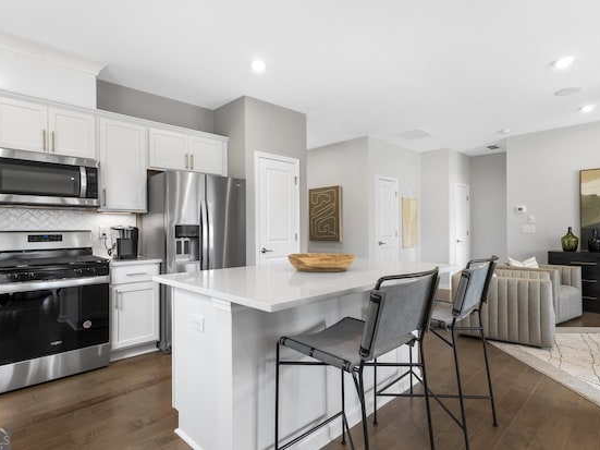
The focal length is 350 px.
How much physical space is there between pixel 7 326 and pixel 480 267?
3.19 meters

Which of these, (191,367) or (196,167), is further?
(196,167)

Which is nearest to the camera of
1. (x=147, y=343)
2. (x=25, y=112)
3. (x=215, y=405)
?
(x=215, y=405)

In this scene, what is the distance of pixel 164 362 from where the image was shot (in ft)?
10.2

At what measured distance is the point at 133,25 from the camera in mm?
2623

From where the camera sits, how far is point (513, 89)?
157 inches

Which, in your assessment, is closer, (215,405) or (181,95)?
(215,405)

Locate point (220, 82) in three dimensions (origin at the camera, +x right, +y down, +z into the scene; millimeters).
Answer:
(-825, -1475, 3624)

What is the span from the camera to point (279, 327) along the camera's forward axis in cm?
175

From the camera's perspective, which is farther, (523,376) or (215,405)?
(523,376)

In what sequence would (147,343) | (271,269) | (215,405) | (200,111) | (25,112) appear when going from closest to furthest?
(215,405), (271,269), (25,112), (147,343), (200,111)

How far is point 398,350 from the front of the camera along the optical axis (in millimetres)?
2446

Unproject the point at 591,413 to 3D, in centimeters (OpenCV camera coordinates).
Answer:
(182, 118, 225)

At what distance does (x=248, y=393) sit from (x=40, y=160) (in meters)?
2.58

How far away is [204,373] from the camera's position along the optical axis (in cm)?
173

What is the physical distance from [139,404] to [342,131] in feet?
15.0

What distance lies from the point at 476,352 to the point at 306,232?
234cm

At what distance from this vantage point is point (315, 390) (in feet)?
6.28

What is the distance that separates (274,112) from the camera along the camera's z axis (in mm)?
4291

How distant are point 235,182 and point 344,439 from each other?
2.68 metres

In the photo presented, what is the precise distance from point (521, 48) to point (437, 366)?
9.18 feet

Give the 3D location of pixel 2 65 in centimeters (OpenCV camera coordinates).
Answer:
(-237, -127, 275)

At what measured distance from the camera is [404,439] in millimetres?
1956
